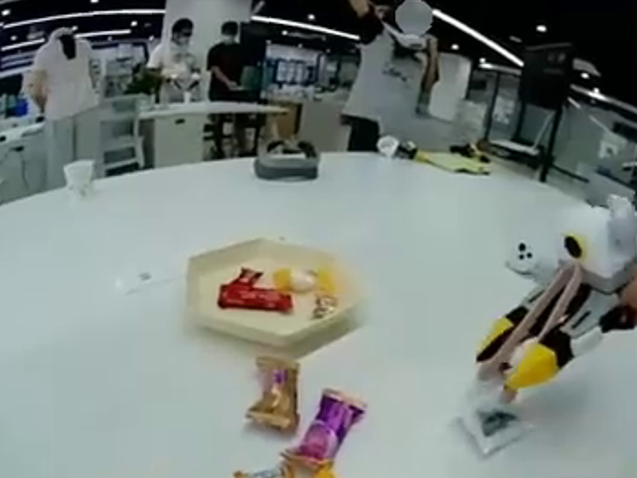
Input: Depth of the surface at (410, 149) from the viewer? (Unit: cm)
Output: Looks like 147 cm.
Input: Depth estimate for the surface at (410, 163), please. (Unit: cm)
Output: 140 cm from the camera.
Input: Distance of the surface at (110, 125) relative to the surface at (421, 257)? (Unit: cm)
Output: I'd say 265 cm.
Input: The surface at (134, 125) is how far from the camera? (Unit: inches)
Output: I'd estimate 98 in.
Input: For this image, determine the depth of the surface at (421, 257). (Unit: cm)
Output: About 62 cm.
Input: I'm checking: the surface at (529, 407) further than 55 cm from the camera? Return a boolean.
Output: false
